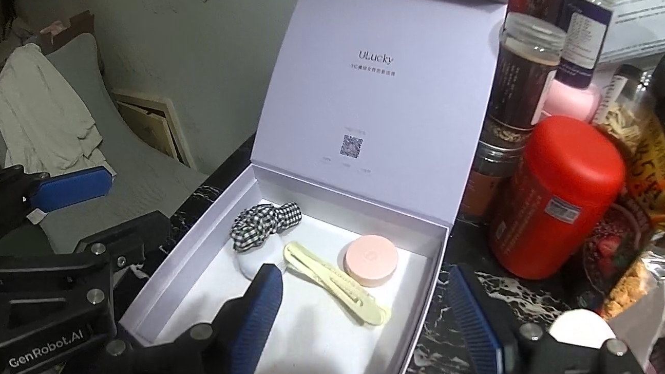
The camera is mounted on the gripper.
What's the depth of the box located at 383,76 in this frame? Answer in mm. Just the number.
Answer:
285
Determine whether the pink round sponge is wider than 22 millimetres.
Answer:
yes
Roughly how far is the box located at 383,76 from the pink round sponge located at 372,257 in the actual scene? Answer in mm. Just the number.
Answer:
171
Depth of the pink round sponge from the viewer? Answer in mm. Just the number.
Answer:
293
